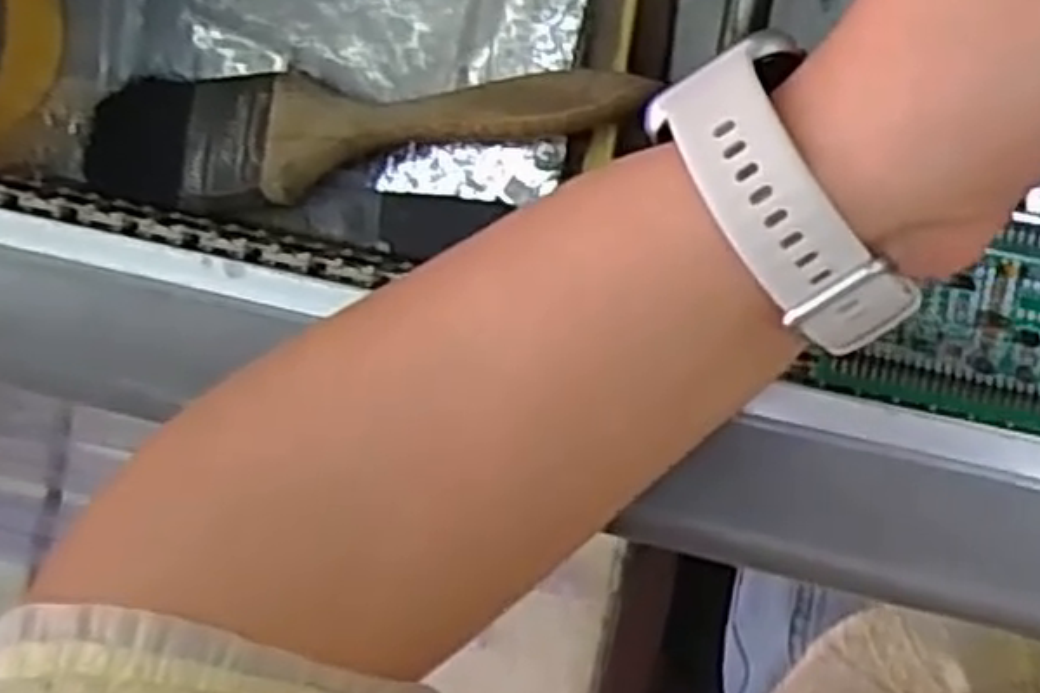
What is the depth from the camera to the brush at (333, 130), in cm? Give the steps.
Edges: (89, 126), (644, 108)
Physical size across the view ≈ 18.7 cm
Size in pixels = √((644 − 89)² + (126 − 108)²) = 555 px
Focal length ≈ 1180 px
Distance = focal length × physical size ÷ size in pixels = 1180 × 18.7 ÷ 555 = 39.8 cm
